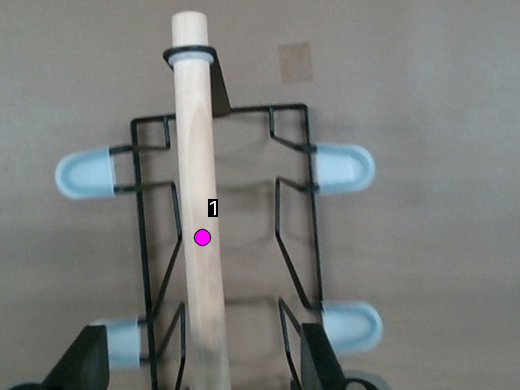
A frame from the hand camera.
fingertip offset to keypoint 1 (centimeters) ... 0.0 left, then 4.0 up, then 0.4 back
